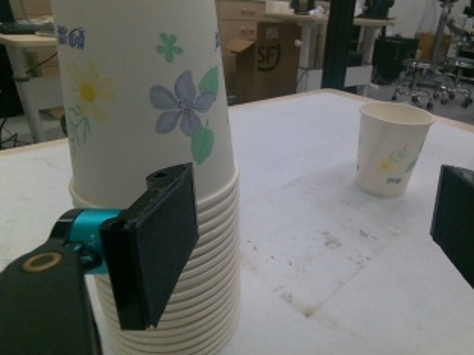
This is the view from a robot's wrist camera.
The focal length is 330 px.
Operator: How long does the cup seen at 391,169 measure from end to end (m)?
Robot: 0.10 metres
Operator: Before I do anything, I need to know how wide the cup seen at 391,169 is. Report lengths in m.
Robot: 0.06 metres
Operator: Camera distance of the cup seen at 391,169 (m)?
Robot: 0.31 metres
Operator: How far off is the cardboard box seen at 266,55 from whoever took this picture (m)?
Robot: 2.55 metres
